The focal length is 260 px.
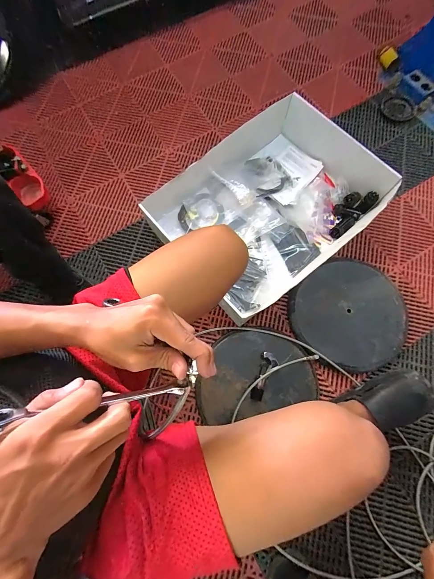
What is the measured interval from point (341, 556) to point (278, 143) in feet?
3.987

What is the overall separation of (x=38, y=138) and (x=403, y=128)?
1.431 m

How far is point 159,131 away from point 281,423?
110.7 cm

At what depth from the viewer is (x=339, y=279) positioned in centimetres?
79.5

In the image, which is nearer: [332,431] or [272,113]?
[332,431]

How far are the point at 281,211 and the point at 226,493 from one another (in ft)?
2.510

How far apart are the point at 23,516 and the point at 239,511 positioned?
193 mm

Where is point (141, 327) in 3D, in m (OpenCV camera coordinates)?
(-0.068, 0.034, 0.230)

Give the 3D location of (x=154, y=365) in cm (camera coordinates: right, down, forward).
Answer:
(-5.9, 7.2, 24.3)

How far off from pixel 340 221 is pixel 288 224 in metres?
0.186

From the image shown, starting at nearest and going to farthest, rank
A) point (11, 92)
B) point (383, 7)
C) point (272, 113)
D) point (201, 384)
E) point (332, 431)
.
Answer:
point (332, 431) → point (201, 384) → point (272, 113) → point (11, 92) → point (383, 7)

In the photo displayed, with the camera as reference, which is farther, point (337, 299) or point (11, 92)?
point (11, 92)

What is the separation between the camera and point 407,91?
1.006 m

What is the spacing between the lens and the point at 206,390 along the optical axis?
729 mm

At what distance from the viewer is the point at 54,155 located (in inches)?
38.80

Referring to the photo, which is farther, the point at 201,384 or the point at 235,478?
the point at 201,384

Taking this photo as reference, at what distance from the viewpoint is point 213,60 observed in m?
1.202

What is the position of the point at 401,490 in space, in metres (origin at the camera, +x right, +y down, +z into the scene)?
(0.467, 0.510, 0.652)

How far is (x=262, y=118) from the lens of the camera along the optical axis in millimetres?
806

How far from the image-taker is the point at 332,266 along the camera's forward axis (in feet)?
2.613

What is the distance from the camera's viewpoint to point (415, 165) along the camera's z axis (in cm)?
92.5

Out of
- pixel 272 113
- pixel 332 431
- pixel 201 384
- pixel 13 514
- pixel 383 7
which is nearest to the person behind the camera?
pixel 13 514

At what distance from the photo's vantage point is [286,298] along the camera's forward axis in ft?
2.631
